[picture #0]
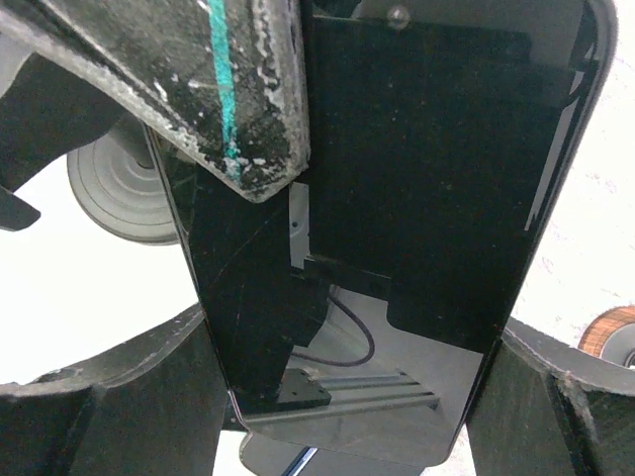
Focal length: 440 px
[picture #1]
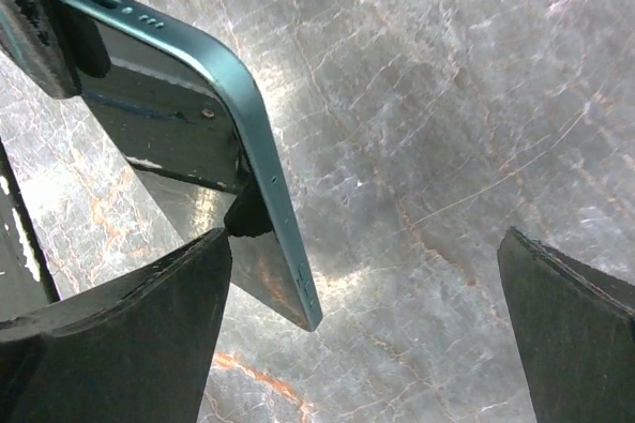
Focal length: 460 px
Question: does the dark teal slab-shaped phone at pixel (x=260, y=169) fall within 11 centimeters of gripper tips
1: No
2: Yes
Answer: 2: Yes

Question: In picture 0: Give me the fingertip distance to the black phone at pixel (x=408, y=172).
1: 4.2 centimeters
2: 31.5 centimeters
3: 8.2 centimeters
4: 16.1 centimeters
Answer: 3: 8.2 centimeters

